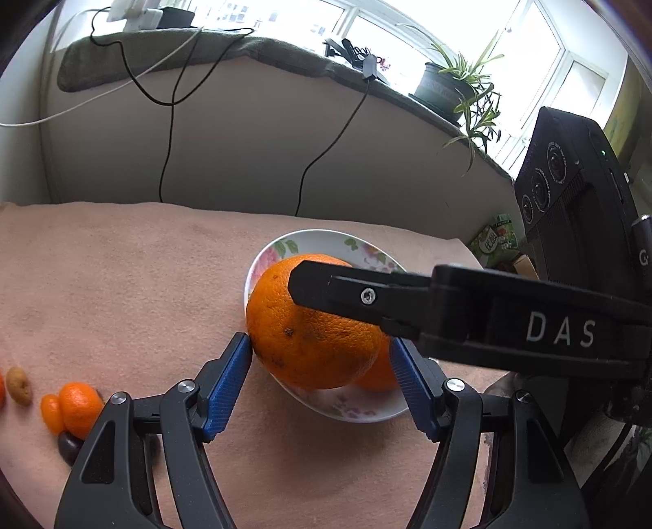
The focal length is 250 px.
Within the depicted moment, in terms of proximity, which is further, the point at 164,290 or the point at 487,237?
the point at 487,237

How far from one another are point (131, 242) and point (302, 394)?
19.6cm

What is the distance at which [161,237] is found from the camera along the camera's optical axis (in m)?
0.199

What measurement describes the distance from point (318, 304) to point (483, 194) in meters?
0.731

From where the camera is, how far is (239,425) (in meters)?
0.134

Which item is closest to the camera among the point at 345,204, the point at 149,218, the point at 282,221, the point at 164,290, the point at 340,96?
the point at 164,290

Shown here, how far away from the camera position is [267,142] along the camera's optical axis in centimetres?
33.7

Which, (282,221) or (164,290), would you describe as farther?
(282,221)

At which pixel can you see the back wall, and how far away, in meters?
[244, 142], 0.323 meters

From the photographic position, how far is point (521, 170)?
10.8 centimetres

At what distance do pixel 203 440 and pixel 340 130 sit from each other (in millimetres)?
414

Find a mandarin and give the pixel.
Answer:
(80,403)

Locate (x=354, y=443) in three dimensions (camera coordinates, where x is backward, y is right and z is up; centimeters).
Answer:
(-14.9, 2.4, -12.5)

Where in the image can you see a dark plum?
(69,447)

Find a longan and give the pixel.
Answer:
[18,384]

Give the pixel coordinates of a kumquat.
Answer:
(51, 413)

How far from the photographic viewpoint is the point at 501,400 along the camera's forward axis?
6.2 centimetres

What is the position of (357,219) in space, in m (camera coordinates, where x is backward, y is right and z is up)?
(-0.529, 0.077, 0.111)

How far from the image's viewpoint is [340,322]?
0.102m

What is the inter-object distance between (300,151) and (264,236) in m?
0.191

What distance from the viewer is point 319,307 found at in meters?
0.092

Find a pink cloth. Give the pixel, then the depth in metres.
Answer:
[122, 285], 0.155 metres

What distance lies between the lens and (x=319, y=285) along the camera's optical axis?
3.70 inches
